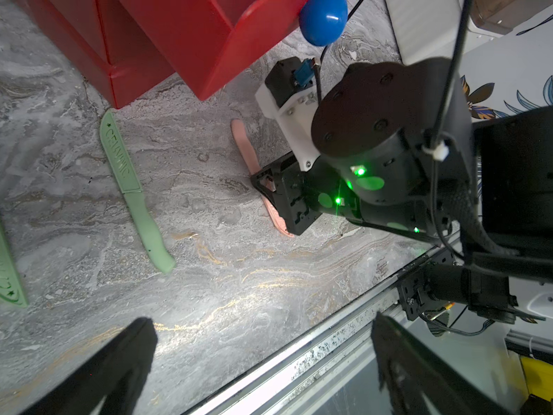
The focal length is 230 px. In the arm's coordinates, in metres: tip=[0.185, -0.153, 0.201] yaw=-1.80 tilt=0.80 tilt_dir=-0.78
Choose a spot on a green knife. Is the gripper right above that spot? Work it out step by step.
Green knife: pixel (162, 259)
Going straight down, the gripper lands at: (182, 278)
Offset right in the picture ≈ -0.023 m
Offset up in the picture ≈ 0.020 m
Picture right, in the arm's axes = (cos(yaw), sin(yaw)) = (cos(-1.80), sin(-1.80)) = (-0.227, -0.974)
Picture up, in the arm's axes = (-sin(yaw), cos(yaw)) = (0.974, -0.227)
Move = offset right · picture right + offset up · picture up = -0.023 · (-0.227, -0.974) + 0.020 · (0.974, -0.227) = (0.025, 0.018) m
New position = tip + move = (0.185, -0.153) + (0.025, 0.018) = (0.210, -0.135) m
Length of the move = √(0.025² + 0.018²) = 0.031 m
Lined up (within 0.02 m)? 0.031 ≥ 0.02, so no
